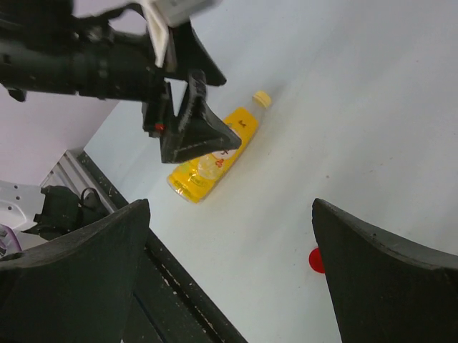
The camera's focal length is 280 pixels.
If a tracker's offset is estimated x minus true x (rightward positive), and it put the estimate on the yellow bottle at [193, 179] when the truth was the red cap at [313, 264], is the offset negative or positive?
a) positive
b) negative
b

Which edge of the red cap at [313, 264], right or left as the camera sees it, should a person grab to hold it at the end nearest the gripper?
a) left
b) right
a

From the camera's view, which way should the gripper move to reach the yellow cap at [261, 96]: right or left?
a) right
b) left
a

